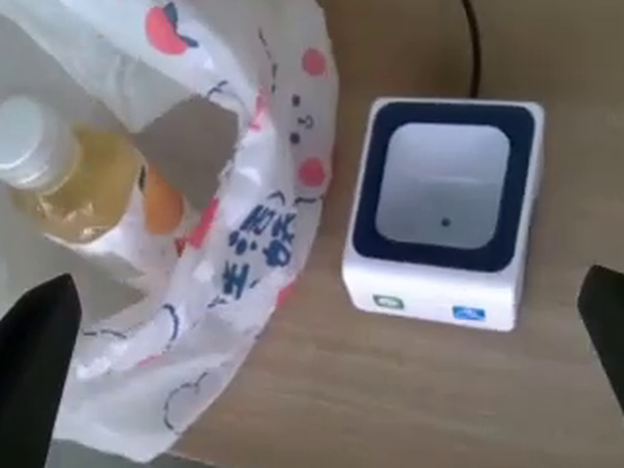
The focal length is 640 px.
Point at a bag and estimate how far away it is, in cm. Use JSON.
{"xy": [155, 55], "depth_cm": 32.8}
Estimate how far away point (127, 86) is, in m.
0.424
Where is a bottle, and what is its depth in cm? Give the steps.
Position in the image: (104, 203)
Endpoints: (52, 236), (114, 135)
Span in pixels = sqrt((114 - 52)**2 + (236 - 135)**2) = 119 px
True span ~ 5.9 cm
Depth = focal length * true span / span in pixels = 640 * 5.9 / 119 = 31.7 cm
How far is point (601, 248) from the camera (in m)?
0.362
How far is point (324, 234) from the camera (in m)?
0.414
